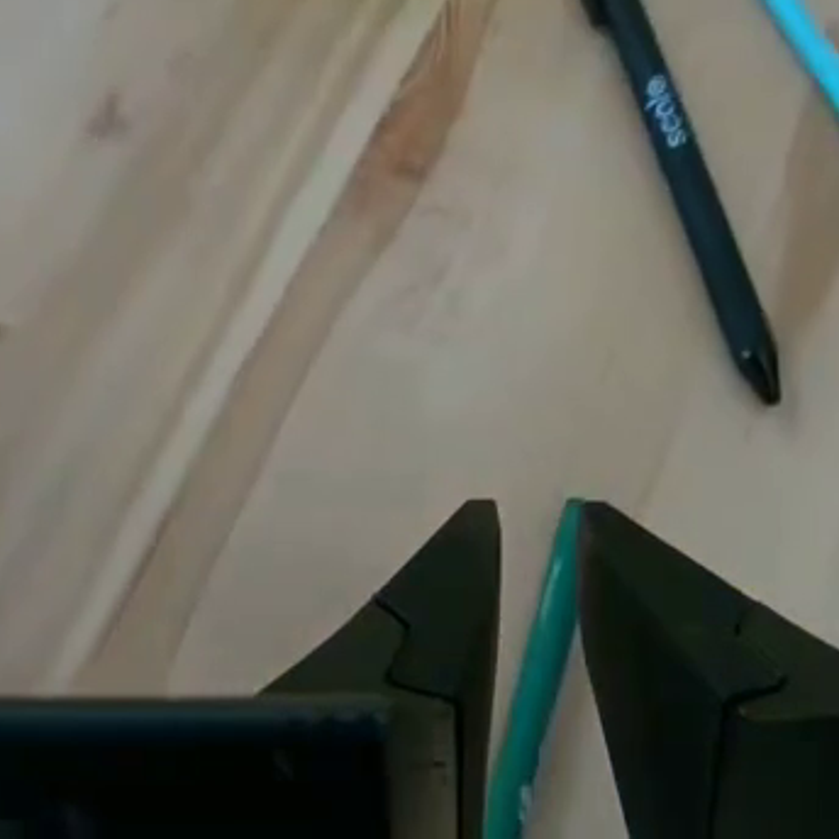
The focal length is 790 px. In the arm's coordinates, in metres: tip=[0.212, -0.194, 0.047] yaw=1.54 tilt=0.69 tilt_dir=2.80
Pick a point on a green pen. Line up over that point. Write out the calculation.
Green pen: at (532, 669)
Spot straight below the gripper: (463, 577)
Offset right in the picture ≈ 0.014 m
Offset up in the picture ≈ -0.018 m
Picture right, in the arm's axes = (cos(yaw), sin(yaw)) = (cos(1.54), sin(1.54)) = (0.031, 1.000)
Picture up, in the arm's axes = (-sin(yaw), cos(yaw)) = (-1.000, 0.031)
Move = offset right × picture right + offset up × picture up = 0.014 × (0.031, 1.000) + (-0.018) × (-1.000, 0.031) = (0.018, 0.013) m
Goal = tip + move = (0.212, -0.194) + (0.018, 0.013) = (0.230, -0.181) m
Length of the move = √(0.018² + 0.013²) = 0.022 m
Lined up already (within 0.02 m)? 0.022 ≥ 0.02, so no
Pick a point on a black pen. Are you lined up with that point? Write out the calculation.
Black pen: at (689, 169)
Spot straight below the gripper: (463, 577)
Offset right in the picture ≈ 0.050 m
Offset up in the picture ≈ 0.094 m
Picture right, in the arm's axes = (cos(yaw), sin(yaw)) = (cos(1.54), sin(1.54)) = (0.031, 1.000)
Picture up, in the arm's axes = (-sin(yaw), cos(yaw)) = (-1.000, 0.031)
Move = offset right × picture right + offset up × picture up = 0.050 × (0.031, 1.000) + 0.094 × (-1.000, 0.031) = (-0.092, 0.053) m
Goal = tip + move = (0.212, -0.194) + (-0.092, 0.053) = (0.120, -0.141) m
Length of the move = √((-0.092)² + 0.053²) = 0.106 m
Lined up (within 0.02 m)? 0.106 ≥ 0.02, so no
